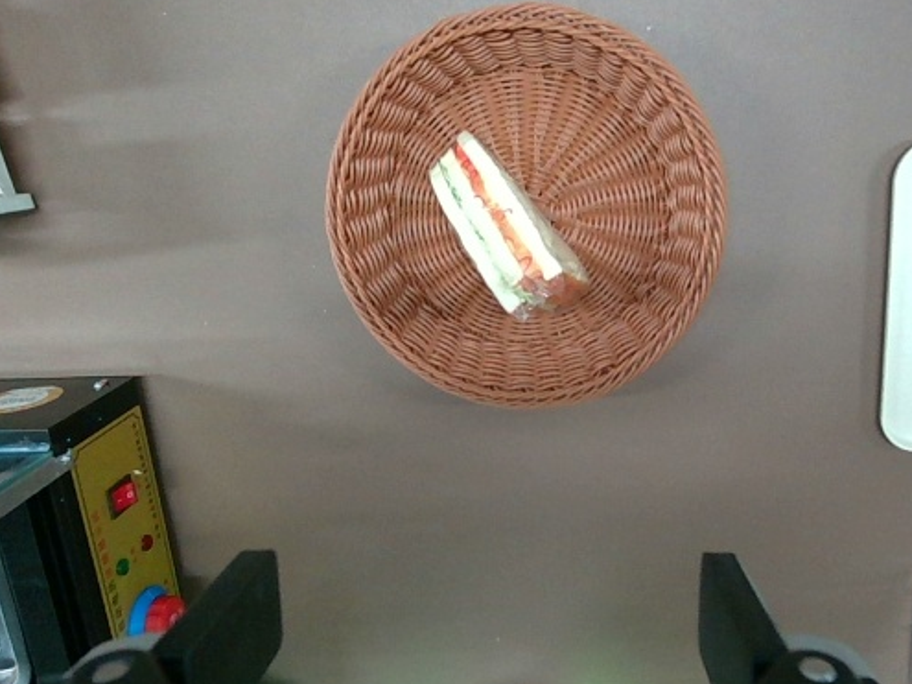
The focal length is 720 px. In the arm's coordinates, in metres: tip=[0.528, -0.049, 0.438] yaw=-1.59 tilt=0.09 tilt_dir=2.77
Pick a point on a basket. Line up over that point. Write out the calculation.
Basket: at (636, 161)
Going straight down, the gripper lands at: (541, 295)
Error right in the picture ≈ 0.070 m
Error up in the picture ≈ 0.081 m
Picture right, in the arm's axes = (cos(yaw), sin(yaw)) = (cos(-1.59), sin(-1.59)) = (-0.019, -1.000)
Picture up, in the arm's axes = (-sin(yaw), cos(yaw)) = (1.000, -0.019)
Move = error right * picture right + error up * picture up = 0.070 * (-0.019, -1.000) + 0.081 * (1.000, -0.019) = (0.080, -0.072) m
Target = tip + move = (0.528, -0.049) + (0.080, -0.072) = (0.608, -0.121) m
Distance to move = sqrt(0.080^2 + (-0.072)^2) = 0.108 m
Lined up already (within 0.02 m)? 0.108 >= 0.02, so no
